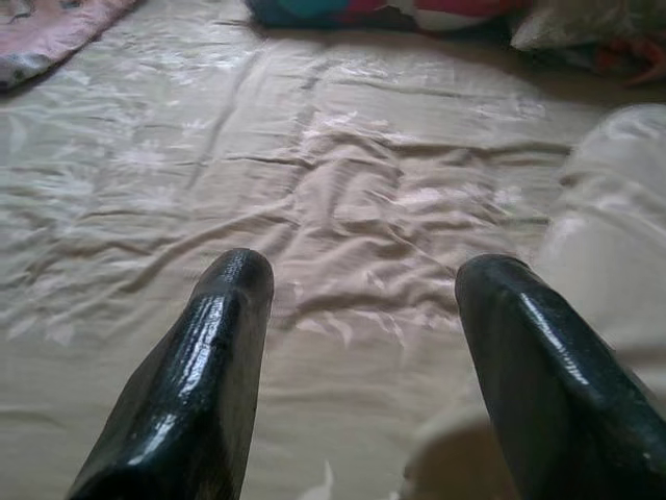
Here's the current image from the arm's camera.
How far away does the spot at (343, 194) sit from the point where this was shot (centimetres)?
59.9
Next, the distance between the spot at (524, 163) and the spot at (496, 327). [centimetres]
67.2
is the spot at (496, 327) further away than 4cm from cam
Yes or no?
yes
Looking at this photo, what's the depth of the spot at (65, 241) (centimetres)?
50.5
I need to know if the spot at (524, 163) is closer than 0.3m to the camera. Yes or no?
no
